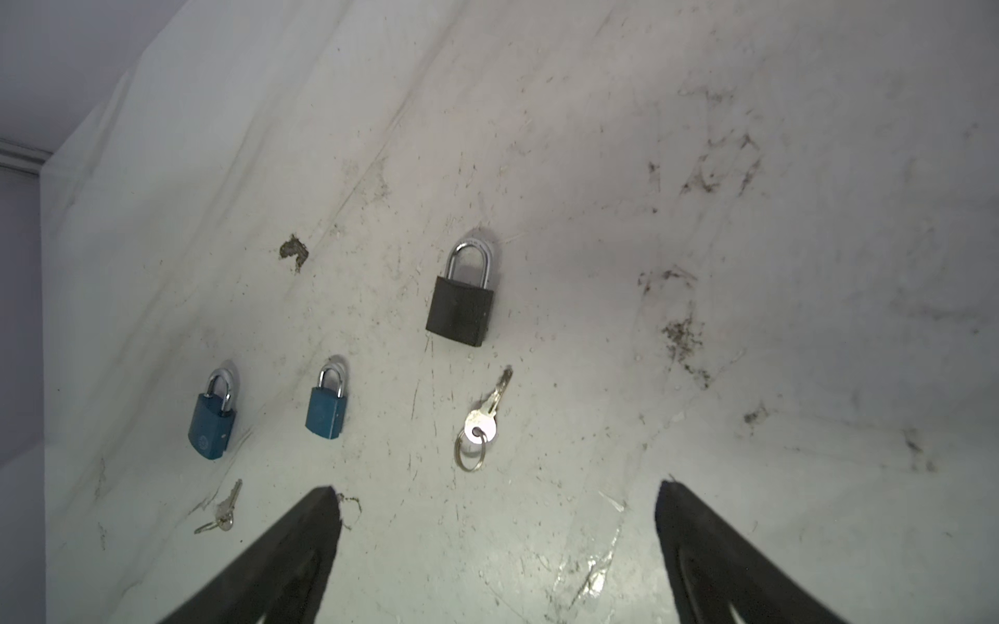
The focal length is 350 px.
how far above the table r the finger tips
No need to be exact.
79 mm
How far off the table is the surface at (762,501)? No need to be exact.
0 mm
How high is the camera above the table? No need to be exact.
166 mm
